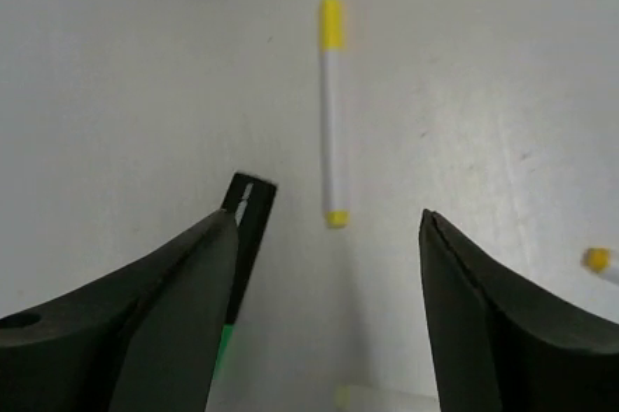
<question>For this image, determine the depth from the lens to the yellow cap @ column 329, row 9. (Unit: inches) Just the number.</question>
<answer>11.7</answer>
